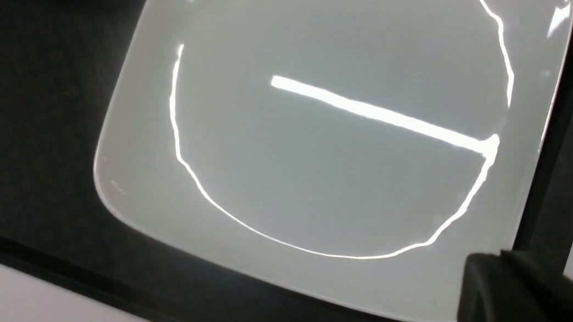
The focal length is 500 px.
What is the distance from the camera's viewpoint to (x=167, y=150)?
0.301m

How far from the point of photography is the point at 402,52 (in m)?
0.312

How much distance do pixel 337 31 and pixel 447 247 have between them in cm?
15.0

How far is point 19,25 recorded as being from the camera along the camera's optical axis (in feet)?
0.998

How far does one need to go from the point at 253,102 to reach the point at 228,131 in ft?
0.076

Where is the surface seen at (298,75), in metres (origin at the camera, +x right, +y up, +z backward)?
(0.007, 0.053, -0.308)

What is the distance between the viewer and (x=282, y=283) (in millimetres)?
295

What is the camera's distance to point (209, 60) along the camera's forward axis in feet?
1.008

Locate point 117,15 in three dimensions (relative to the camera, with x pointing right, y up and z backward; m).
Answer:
(-0.101, 0.087, -0.307)

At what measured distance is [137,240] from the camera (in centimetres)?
29.5

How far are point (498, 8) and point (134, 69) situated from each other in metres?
0.232

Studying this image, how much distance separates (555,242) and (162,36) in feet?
0.884

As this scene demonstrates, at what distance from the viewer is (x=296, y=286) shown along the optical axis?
29.5 centimetres

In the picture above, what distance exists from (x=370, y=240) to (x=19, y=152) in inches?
8.30

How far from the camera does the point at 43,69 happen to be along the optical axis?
0.303 m

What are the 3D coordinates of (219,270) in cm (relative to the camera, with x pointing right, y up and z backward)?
(-3.9, -6.4, -29.4)

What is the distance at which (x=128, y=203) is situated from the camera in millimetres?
297

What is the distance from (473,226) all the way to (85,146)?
0.237m
